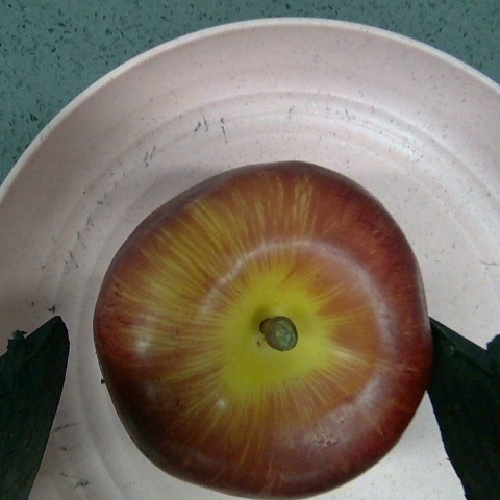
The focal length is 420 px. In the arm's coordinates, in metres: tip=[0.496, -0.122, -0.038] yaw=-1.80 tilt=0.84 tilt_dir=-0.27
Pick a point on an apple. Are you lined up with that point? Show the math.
Apple: pixel (267, 333)
Spot straight below the gripper: (240, 331)
Error right in the picture: about 0.001 m
Error up in the picture: about -0.004 m
Picture right, in the arm's axes = (cos(yaw), sin(yaw)) = (cos(-1.80), sin(-1.80)) = (-0.227, -0.974)
Picture up, in the arm's axes = (-sin(yaw), cos(yaw)) = (0.974, -0.227)
Move = error right * picture right + error up * picture up = 0.001 * (-0.227, -0.974) + (-0.004) * (0.974, -0.227) = (-0.004, 0.000) m
Target = tip + move = (0.496, -0.122) + (-0.004, 0.000) = (0.492, -0.122) m
Distance to move = sqrt((-0.004)^2 + 0.000^2) = 0.004 m
Lined up (within 0.02 m)? 0.004 < 0.02, so yes
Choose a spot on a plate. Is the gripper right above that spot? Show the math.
Plate: pixel (179, 136)
Spot straight below the gripper: (240, 331)
Error right in the picture: about -0.017 m
Error up in the picture: about 0.072 m
Picture right, in the arm's axes = (cos(yaw), sin(yaw)) = (cos(-1.80), sin(-1.80)) = (-0.227, -0.974)
Picture up, in the arm's axes = (-sin(yaw), cos(yaw)) = (0.974, -0.227)
Move = error right * picture right + error up * picture up = -0.017 * (-0.227, -0.974) + 0.072 * (0.974, -0.227) = (0.074, 0.000) m
Target = tip + move = (0.496, -0.122) + (0.074, 0.000) = (0.570, -0.122) m
Distance to move = sqrt(0.074^2 + 0.000^2) = 0.074 m
Lined up (within 0.02 m)? 0.074 >= 0.02, so no
